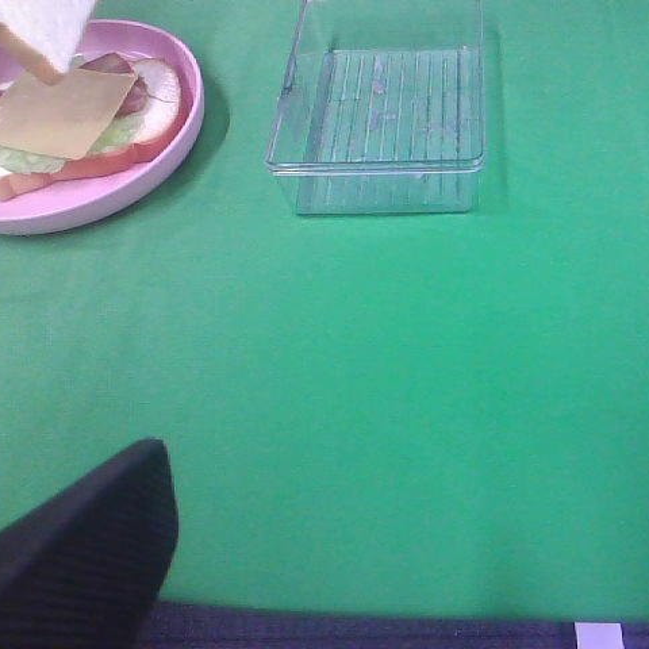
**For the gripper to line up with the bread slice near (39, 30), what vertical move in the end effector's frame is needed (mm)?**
77 millimeters up

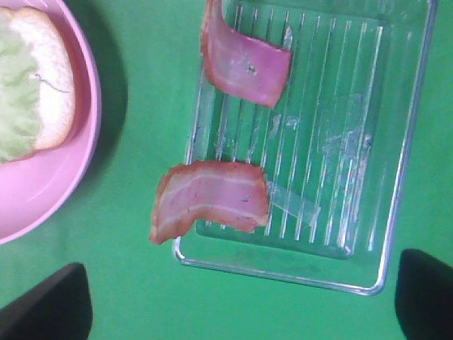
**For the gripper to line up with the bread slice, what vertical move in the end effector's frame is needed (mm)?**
73 millimeters up

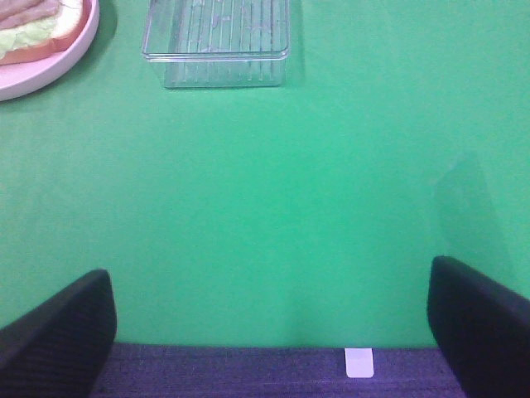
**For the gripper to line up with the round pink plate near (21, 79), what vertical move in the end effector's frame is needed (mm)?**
24 millimeters up

